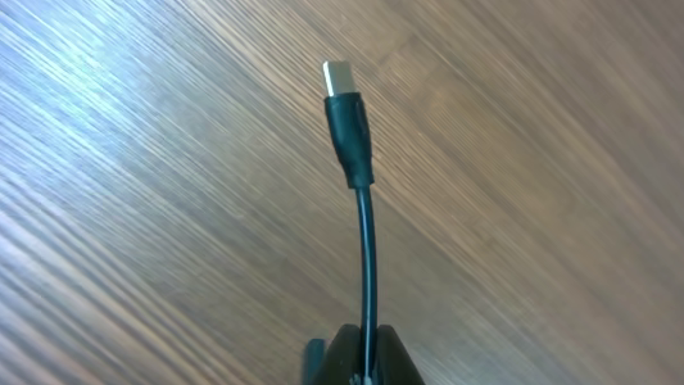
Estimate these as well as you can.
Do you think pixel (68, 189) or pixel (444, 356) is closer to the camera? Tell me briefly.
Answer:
Pixel (68, 189), I think.
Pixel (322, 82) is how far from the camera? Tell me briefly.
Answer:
The depth is 10.1 inches.
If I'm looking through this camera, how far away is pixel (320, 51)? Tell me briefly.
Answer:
It's about 10.2 inches away.
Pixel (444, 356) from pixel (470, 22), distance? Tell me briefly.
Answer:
My estimate is 9.0 inches.
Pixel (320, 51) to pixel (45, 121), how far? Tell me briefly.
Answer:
I get 5.9 inches.
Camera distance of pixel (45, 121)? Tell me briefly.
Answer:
The depth is 8.4 inches.
